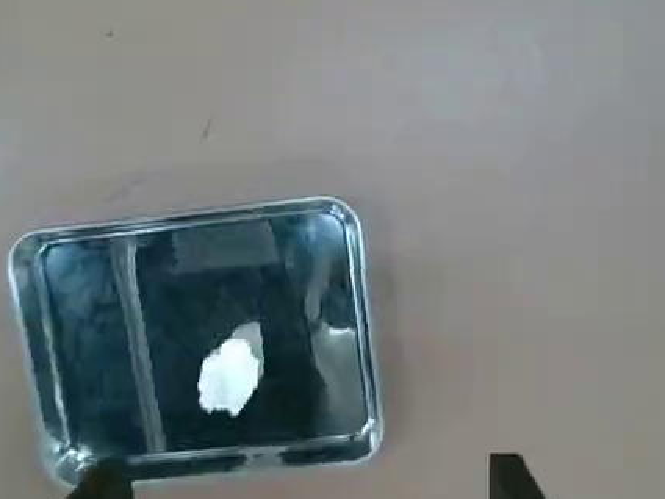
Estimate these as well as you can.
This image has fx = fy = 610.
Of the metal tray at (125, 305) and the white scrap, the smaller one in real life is the white scrap.
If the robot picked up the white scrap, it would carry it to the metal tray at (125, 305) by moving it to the left in the frame.
